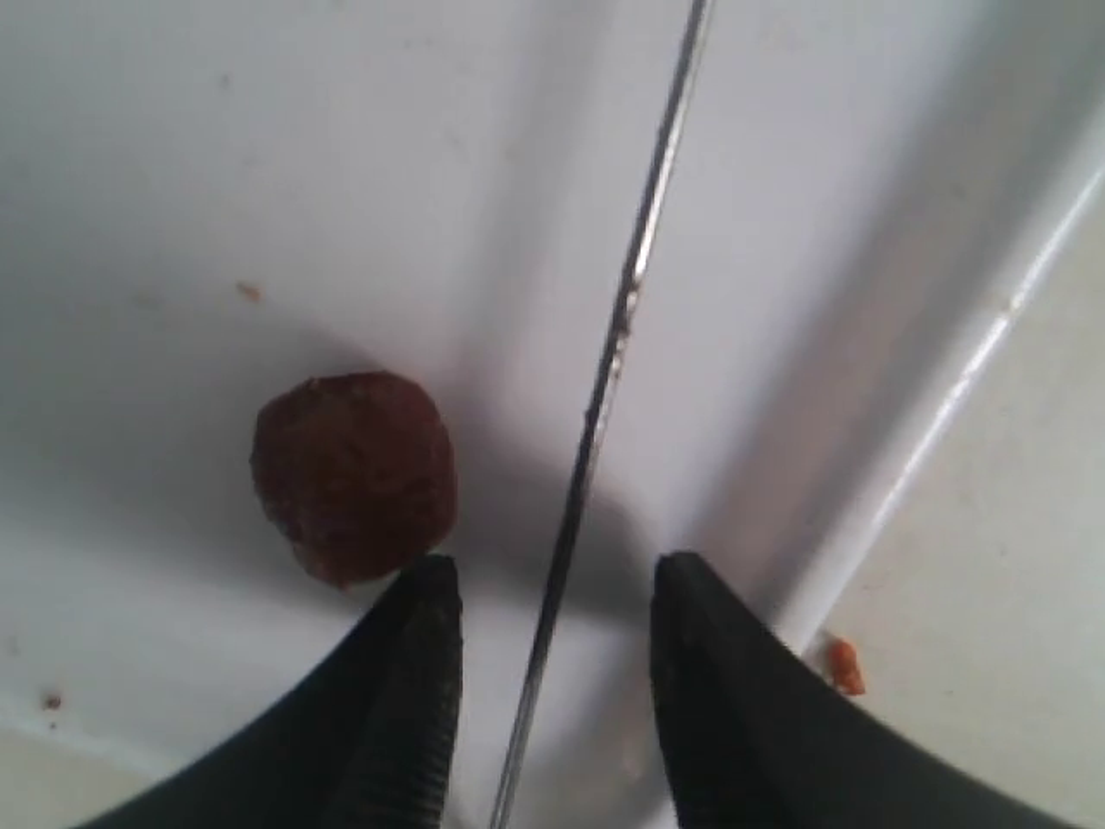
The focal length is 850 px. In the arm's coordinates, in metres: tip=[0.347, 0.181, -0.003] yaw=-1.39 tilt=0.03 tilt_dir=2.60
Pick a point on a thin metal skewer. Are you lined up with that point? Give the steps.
Thin metal skewer: at (693, 44)
Going straight down, the gripper lands at: (561, 585)
Gap right in the image: about 0.014 m
Gap up in the image: about 0.075 m
Image right, in the arm's axes = (cos(yaw), sin(yaw)) = (cos(-1.39), sin(-1.39)) = (0.180, -0.984)
Image up, in the arm's axes = (-sin(yaw), cos(yaw)) = (0.984, 0.180)
Move = gap right * image right + gap up * image up = 0.014 * (0.180, -0.984) + 0.075 * (0.984, 0.180) = (0.076, 0.000) m
Goal = tip + move = (0.347, 0.181) + (0.076, 0.000) = (0.423, 0.181) m
Distance to move = sqrt(0.076^2 + 0.000^2) = 0.076 m
Lined up (within 0.02 m)? 0.076 >= 0.02, so no
